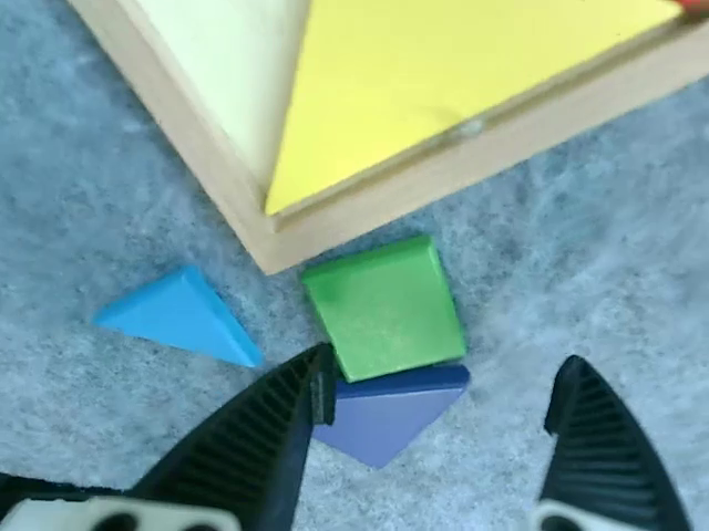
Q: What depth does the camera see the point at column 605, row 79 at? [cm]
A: 10.1 cm
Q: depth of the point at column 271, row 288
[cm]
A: 13.9 cm
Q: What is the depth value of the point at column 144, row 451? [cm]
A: 17.2 cm
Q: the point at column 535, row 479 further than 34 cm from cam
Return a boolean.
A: false
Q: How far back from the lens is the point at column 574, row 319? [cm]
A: 13.5 cm
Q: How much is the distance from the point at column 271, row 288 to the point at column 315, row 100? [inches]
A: 2.2 in
